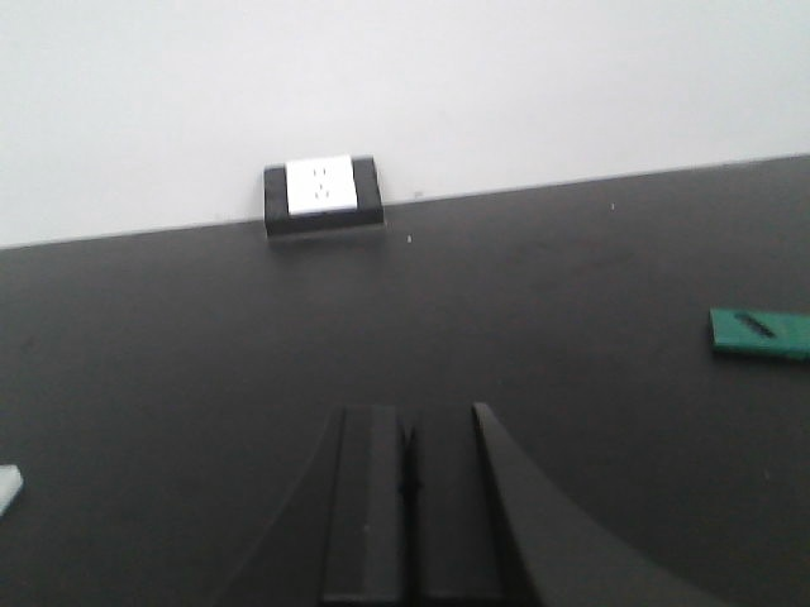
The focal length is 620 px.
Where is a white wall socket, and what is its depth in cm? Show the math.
Pixel: (319, 182)
Edge pixels: (287, 188), (354, 181)
Apparent span = √((354 − 287)² + (188 − 181)²) = 67 px
Physical span ≈ 8.2 cm
Depth = focal length × physical span / apparent span = 620 × 8.2 / 67 = 75.9 cm
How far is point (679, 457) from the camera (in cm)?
35.3
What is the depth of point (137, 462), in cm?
37.8
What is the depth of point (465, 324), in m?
0.495
